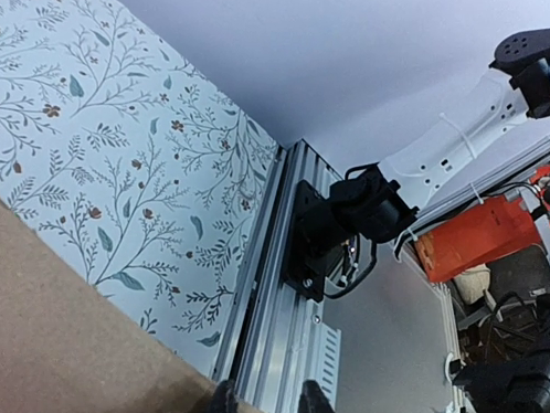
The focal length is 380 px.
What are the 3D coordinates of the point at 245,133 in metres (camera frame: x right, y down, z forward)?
(-0.043, -0.109, 0.550)

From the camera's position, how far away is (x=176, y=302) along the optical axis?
0.321 meters

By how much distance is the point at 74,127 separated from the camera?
0.328m

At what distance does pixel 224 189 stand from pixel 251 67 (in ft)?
0.840

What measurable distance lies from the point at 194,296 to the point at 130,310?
70 millimetres

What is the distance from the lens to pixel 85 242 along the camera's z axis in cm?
28.4

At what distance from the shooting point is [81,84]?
35.7 cm

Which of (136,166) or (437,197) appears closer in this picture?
(136,166)

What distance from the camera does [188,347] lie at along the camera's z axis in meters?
0.306

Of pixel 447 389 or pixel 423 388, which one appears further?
pixel 447 389

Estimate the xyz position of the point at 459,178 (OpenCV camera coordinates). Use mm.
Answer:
(351, -53, 657)

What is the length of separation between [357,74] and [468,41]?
0.202 m

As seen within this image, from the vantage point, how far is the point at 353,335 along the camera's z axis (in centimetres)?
49.0

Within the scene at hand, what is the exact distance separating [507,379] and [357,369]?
1.130ft

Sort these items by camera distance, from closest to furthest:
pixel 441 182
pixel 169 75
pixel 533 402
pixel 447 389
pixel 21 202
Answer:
pixel 533 402 → pixel 21 202 → pixel 441 182 → pixel 169 75 → pixel 447 389

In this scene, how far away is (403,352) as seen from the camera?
1.857 ft

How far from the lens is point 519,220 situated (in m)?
0.690

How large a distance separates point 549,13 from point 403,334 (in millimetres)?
610

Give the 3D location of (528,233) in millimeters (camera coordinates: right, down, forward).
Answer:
(544, 59, 684)

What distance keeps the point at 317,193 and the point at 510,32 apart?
1.426ft

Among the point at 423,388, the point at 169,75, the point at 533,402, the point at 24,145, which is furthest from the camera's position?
the point at 423,388

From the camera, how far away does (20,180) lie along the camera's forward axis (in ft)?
0.856

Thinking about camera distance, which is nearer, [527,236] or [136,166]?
[136,166]
